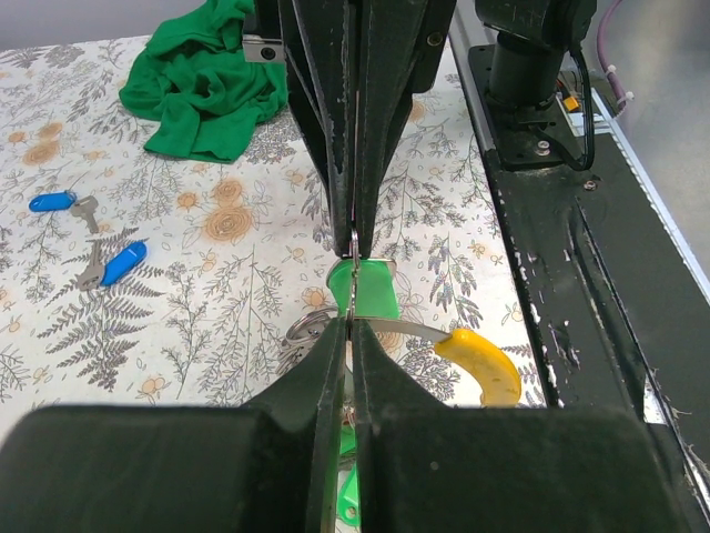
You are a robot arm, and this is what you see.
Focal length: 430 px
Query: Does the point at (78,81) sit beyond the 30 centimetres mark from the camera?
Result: Yes.
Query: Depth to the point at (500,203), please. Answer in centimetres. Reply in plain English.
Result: In this image, the depth of the point at (500,203) is roughly 36.8 centimetres.
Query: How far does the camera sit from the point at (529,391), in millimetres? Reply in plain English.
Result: Relative to the camera, the point at (529,391) sits at a depth of 277 millimetres.
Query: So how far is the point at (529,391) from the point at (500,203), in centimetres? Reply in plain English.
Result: The Euclidean distance from the point at (529,391) to the point at (500,203) measures 16.3 centimetres.
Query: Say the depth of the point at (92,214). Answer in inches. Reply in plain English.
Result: In this image, the depth of the point at (92,214) is roughly 16.1 inches.
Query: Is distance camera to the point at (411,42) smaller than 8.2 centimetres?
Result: No.
